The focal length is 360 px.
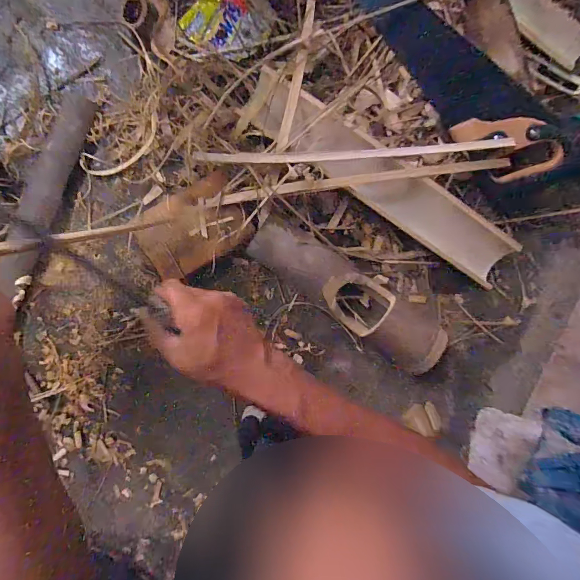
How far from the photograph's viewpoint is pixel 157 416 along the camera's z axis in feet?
1.84

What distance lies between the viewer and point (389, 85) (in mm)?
556

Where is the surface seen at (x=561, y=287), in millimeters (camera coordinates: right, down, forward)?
(394, -8, 610)

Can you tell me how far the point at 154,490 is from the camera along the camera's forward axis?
56.1 cm

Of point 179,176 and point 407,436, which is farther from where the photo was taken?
point 407,436

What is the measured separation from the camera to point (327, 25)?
541mm

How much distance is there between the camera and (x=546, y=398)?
584 millimetres

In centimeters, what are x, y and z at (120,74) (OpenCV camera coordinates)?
(-27.0, -34.4, 52.3)

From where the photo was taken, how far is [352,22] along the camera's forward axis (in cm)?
54.4

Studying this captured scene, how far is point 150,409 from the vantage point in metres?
0.56

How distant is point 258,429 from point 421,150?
0.47m

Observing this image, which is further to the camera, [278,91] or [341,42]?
[341,42]

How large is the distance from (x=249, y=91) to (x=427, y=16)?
283 millimetres

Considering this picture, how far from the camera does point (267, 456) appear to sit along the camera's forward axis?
22.45 inches

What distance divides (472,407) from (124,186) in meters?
0.62

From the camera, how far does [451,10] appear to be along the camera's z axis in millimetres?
541

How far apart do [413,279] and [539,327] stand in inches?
7.65

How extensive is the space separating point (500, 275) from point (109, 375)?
2.016ft

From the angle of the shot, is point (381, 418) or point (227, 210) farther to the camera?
point (381, 418)

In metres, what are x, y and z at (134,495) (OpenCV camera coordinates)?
(-0.241, 0.312, 0.553)

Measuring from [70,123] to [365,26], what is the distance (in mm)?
474
